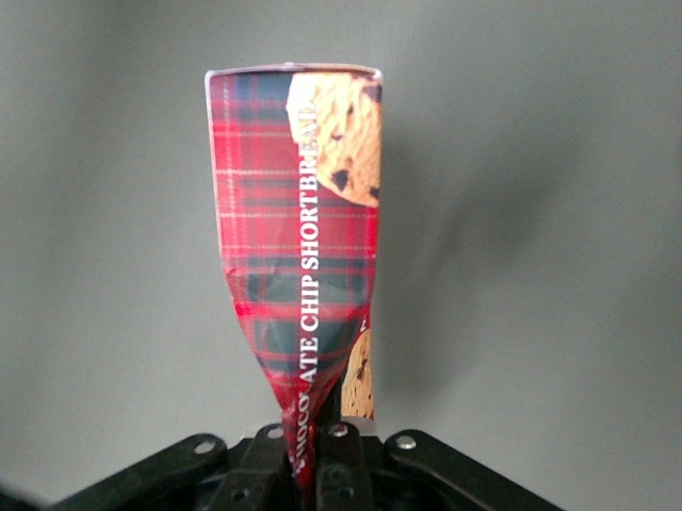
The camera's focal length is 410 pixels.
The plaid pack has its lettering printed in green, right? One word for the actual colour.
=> White
Depth of the spot seen at (554, 256) from the viewer? Give it in metres. Round it. Number only.
=> 0.26
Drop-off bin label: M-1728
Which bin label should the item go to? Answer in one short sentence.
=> It should go to bin M-1728.
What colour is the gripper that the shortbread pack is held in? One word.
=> Black
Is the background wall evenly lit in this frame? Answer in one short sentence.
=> No, there's a soft shadow on the right side of the grey background.
